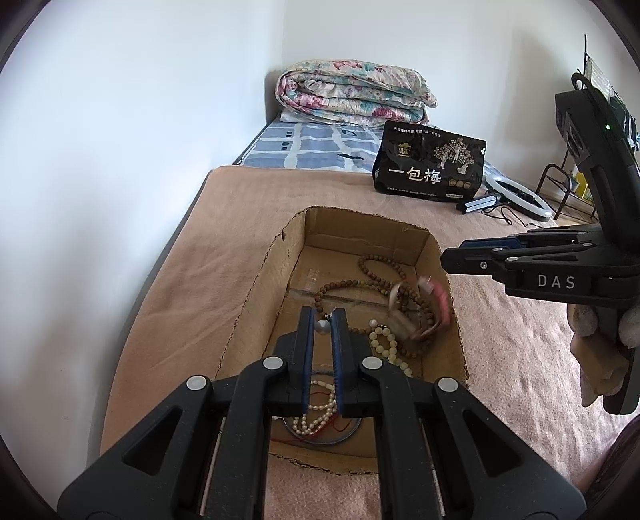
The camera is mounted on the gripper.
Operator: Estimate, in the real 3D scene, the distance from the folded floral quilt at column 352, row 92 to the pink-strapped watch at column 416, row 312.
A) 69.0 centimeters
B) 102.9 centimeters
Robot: B)
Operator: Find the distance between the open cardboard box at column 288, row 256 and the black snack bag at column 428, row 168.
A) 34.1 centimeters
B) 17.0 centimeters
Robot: A)
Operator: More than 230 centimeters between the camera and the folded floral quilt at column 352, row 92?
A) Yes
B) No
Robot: B)
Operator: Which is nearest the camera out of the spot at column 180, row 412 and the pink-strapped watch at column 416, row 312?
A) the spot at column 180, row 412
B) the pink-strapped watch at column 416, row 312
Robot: A)
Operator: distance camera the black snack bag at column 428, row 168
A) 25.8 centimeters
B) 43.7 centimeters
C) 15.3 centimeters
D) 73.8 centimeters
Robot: B)
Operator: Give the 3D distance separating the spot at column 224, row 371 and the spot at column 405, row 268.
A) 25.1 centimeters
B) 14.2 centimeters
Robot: A)
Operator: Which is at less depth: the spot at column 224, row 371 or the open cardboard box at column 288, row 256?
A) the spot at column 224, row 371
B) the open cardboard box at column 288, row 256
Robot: A)
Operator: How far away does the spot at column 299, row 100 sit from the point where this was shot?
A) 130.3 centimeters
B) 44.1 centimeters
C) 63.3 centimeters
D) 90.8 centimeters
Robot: D)
